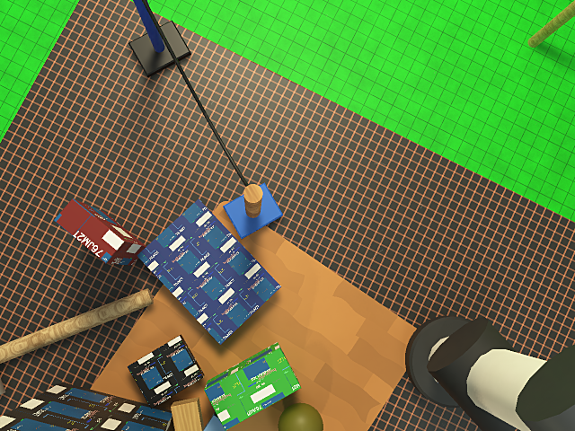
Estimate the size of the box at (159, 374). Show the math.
True span ~ 9.0 cm
Endpoints: (139, 387), (192, 355)
Span in the image = sqrt((192 - 139)**2 + (387 - 355)**2) = 62 px
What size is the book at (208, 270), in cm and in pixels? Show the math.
True span ~ 18.2 cm
Endpoints: (167, 227), (251, 316)
Span in the image = sqrt((251 - 167)**2 + (316 - 227)**2) = 122 px
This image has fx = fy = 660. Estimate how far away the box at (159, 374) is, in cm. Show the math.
Distance = focal length * true span / span in the image = 660 * 9.0 / 62 = 95.8 cm
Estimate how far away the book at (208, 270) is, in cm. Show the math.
Distance = focal length * true span / span in the image = 660 * 18.2 / 122 = 98.5 cm
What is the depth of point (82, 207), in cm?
83.4
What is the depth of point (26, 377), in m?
0.989
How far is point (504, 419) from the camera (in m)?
0.720
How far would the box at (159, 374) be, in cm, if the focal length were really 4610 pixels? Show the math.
Distance = focal length * true span / span in the image = 4610 * 9.0 / 62 = 669.2 cm
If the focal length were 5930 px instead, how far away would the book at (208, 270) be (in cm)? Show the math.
Distance = focal length * true span / span in the image = 5930 * 18.2 / 122 = 884.6 cm
